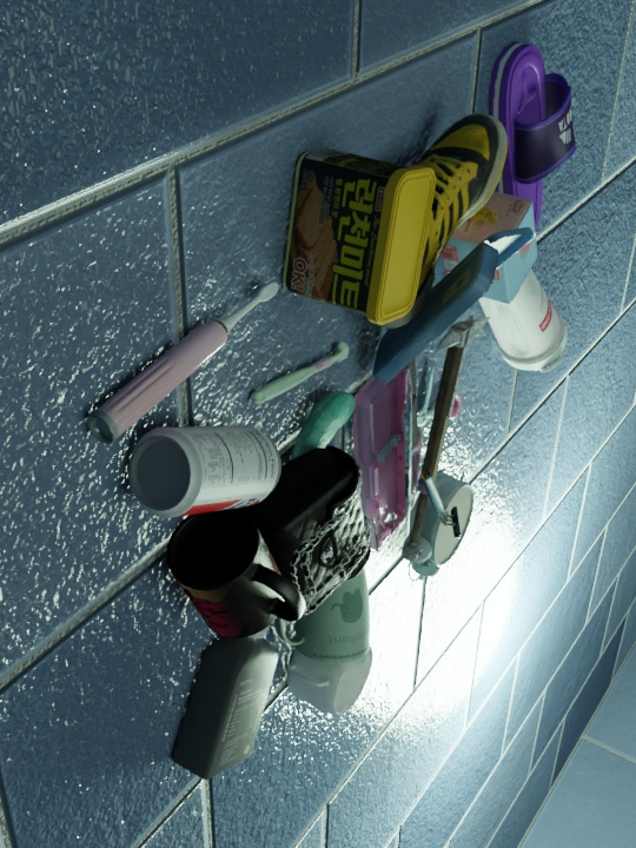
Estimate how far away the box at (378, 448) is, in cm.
122.5
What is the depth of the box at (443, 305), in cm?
109.4
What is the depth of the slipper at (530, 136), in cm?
127.9
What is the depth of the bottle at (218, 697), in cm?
107.9
